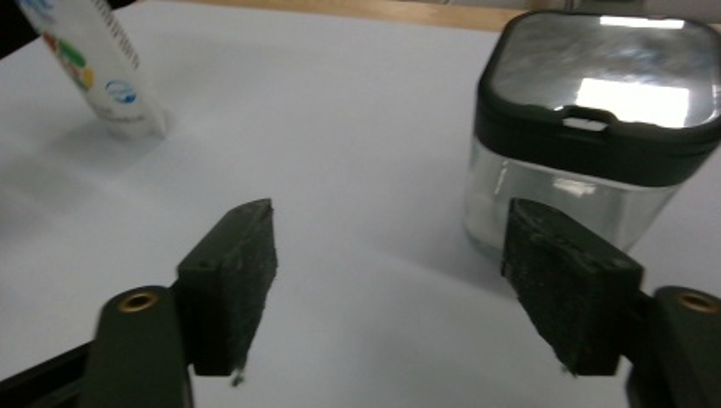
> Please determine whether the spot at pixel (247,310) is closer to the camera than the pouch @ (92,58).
Yes.
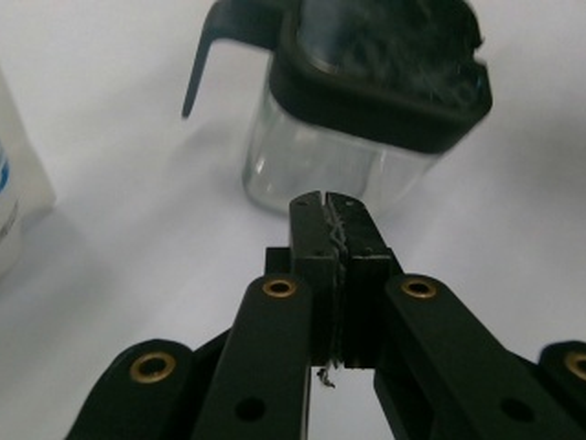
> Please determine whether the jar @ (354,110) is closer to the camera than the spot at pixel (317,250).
No.
